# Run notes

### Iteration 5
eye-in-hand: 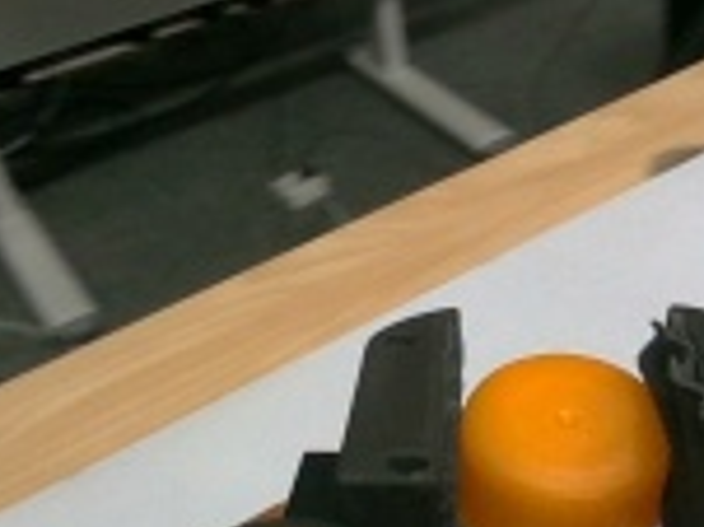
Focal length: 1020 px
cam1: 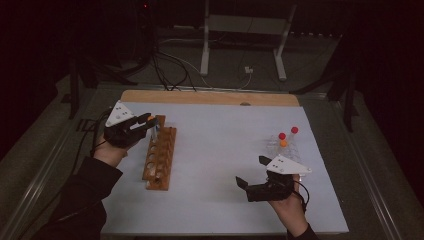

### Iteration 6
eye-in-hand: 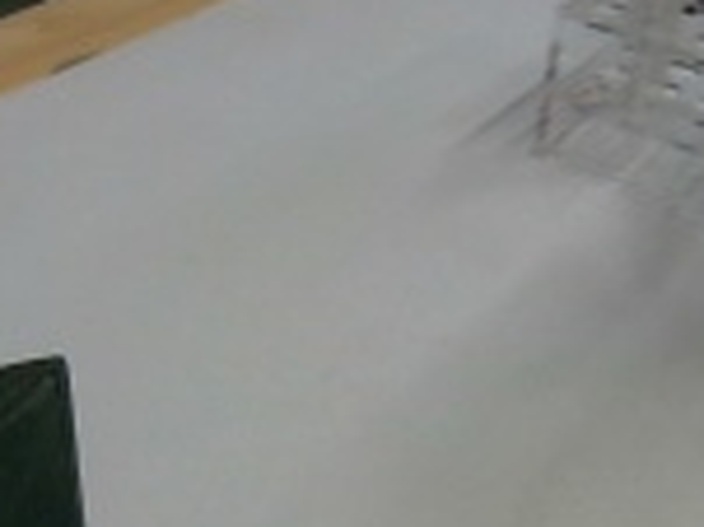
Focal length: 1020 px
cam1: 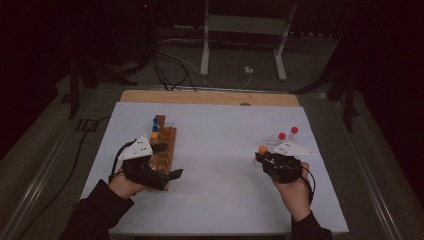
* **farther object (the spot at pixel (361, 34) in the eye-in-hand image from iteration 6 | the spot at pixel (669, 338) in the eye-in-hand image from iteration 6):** The spot at pixel (361, 34) in the eye-in-hand image from iteration 6

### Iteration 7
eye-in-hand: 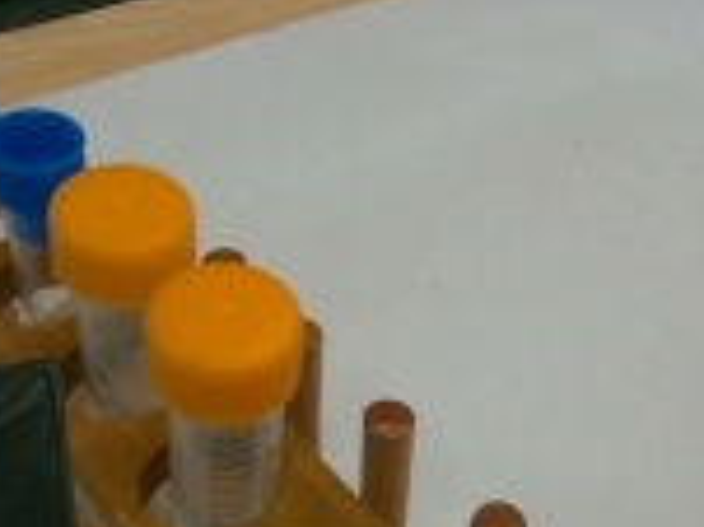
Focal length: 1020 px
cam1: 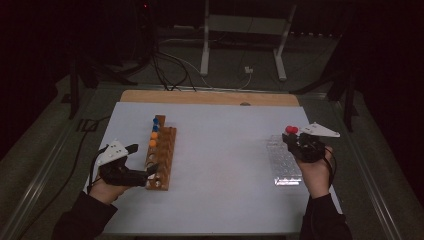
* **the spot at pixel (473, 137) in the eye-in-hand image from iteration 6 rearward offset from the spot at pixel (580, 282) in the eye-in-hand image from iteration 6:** 8 centimetres
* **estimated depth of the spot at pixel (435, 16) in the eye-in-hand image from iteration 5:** 223 centimetres
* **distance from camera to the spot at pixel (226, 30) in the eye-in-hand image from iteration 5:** 229 centimetres
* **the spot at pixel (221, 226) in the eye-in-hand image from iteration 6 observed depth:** 41 centimetres
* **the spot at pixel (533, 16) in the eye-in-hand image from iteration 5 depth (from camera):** 216 centimetres
